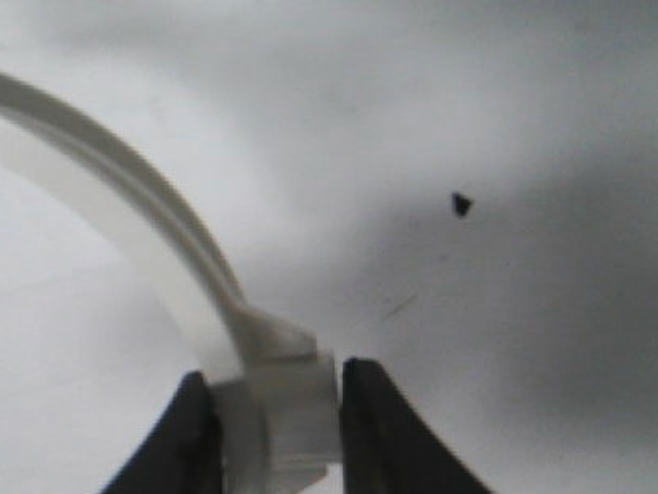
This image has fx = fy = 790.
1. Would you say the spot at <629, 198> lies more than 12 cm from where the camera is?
yes
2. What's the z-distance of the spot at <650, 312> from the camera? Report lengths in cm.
17.7 cm
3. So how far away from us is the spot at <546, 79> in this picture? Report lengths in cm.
16.5 cm
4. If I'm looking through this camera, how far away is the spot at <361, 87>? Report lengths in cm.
16.5 cm
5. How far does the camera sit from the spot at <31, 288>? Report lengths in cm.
17.9 cm
